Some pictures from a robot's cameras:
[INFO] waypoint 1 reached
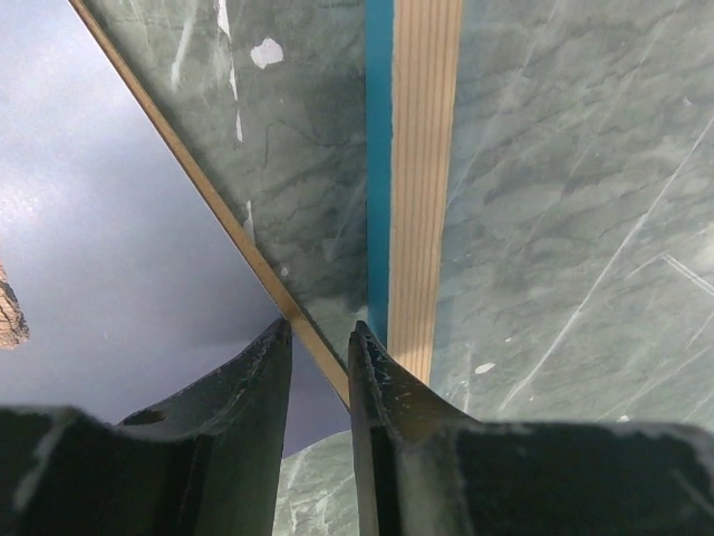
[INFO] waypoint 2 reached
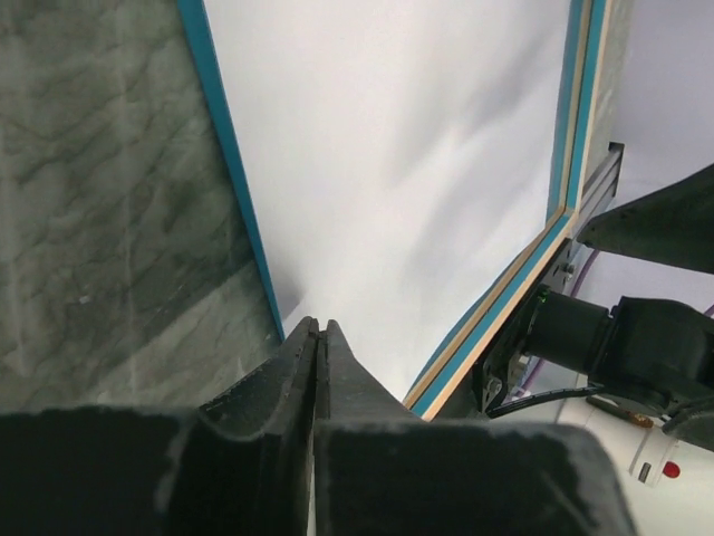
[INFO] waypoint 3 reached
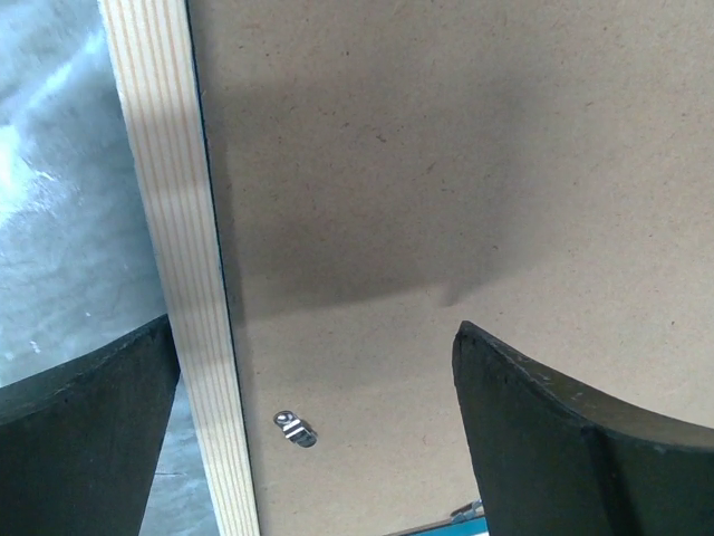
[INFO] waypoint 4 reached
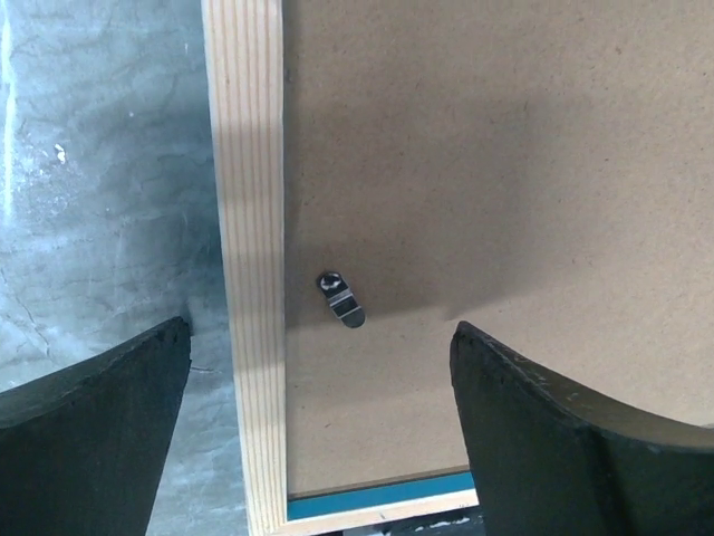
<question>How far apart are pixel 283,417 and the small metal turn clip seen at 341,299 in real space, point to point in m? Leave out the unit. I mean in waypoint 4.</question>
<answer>0.055</answer>
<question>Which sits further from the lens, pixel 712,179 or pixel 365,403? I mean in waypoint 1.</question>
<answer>pixel 712,179</answer>
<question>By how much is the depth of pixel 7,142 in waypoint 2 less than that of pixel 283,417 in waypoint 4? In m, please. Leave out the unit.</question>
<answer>0.070</answer>
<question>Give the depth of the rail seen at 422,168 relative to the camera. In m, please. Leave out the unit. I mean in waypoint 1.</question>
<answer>0.131</answer>
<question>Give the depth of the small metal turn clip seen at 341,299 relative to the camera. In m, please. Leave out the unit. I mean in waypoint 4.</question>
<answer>0.147</answer>
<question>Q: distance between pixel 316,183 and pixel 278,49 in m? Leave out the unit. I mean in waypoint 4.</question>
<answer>0.035</answer>
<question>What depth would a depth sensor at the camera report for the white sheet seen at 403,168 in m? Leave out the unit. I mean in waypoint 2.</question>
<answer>0.228</answer>
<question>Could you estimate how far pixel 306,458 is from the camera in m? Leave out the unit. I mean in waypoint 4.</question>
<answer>0.197</answer>
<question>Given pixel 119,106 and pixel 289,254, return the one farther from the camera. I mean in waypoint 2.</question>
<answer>pixel 289,254</answer>
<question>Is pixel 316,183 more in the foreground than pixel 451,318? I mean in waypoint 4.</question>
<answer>yes</answer>
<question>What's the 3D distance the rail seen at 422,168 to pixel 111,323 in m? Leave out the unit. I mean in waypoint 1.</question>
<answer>0.097</answer>
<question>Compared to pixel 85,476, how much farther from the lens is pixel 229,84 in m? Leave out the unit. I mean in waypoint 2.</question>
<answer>0.112</answer>
